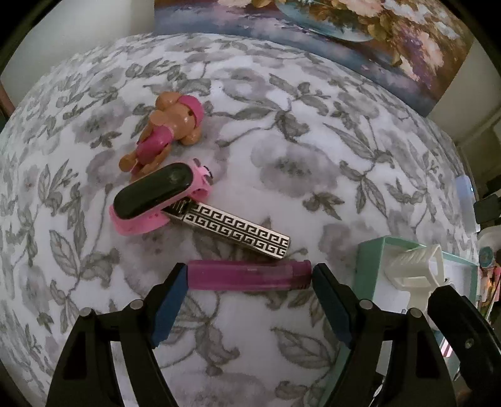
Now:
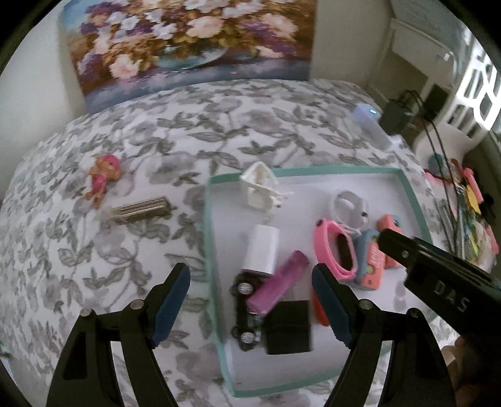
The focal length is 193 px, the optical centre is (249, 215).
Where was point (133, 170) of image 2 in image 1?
[228, 142]
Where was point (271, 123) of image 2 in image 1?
[410, 163]
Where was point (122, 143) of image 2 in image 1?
[208, 85]
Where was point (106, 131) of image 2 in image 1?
[176, 59]
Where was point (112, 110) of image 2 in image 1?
[191, 37]
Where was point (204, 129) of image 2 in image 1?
[344, 127]
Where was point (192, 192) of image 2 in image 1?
[332, 232]
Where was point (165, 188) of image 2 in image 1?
[290, 207]
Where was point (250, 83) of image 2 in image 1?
[379, 90]
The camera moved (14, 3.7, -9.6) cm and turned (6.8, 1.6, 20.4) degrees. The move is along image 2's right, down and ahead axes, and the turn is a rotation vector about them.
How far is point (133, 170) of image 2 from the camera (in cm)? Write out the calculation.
Match in image 1: (228, 142)
Lens distortion: too large to triangulate
Depth: about 25.5 cm
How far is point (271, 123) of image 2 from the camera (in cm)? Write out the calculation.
Match in image 1: (410, 163)
Lens distortion: too large to triangulate
Depth: about 30.0 cm
